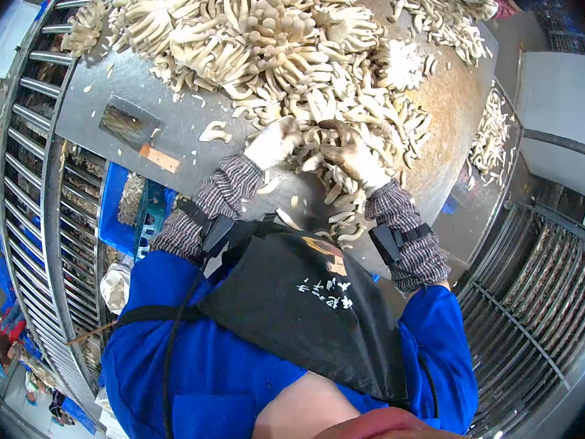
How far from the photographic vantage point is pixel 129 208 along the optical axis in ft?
3.861

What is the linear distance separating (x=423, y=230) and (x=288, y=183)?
0.338 meters

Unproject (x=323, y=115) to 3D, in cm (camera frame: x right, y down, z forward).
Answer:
(6.8, -22.7, 46.0)

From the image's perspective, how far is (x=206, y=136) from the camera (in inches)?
18.74

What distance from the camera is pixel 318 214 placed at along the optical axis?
60.7 cm

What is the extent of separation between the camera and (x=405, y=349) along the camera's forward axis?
213 millimetres

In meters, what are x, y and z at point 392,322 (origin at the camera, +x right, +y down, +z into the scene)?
(0.137, 0.141, 0.269)

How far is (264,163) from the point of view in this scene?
0.394 meters

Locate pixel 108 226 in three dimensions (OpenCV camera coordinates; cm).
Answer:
(-111.9, 4.4, 105.5)

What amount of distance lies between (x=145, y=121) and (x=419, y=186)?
78.9 centimetres

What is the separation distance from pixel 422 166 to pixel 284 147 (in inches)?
17.95

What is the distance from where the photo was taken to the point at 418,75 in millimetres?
402

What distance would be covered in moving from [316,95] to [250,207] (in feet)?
1.051

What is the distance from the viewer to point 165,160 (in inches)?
18.55

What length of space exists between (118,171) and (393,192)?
1319mm

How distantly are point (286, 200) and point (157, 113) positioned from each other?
40.4 cm

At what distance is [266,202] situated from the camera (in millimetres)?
574

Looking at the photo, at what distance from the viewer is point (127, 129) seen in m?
0.437
